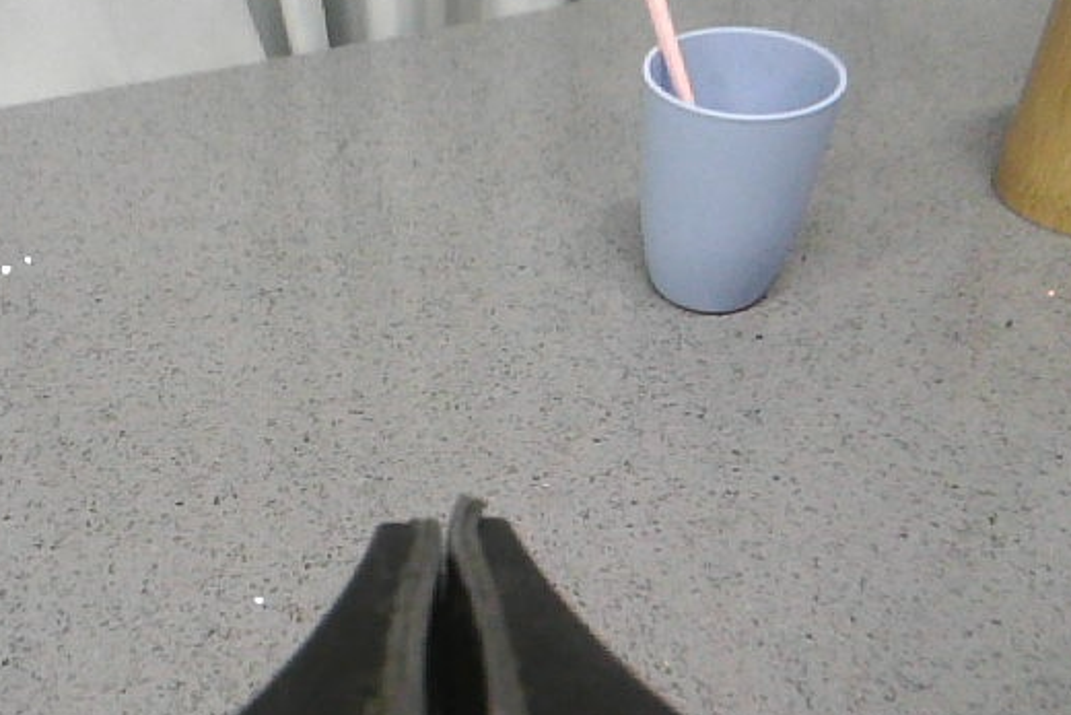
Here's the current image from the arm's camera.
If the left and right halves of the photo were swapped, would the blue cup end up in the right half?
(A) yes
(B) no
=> (B)
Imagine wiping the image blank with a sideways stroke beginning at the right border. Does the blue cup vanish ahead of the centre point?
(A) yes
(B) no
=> (A)
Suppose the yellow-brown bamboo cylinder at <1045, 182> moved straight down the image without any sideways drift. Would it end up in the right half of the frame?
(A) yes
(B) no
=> (A)
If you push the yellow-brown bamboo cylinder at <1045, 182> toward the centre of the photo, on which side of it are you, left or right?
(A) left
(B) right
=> (B)
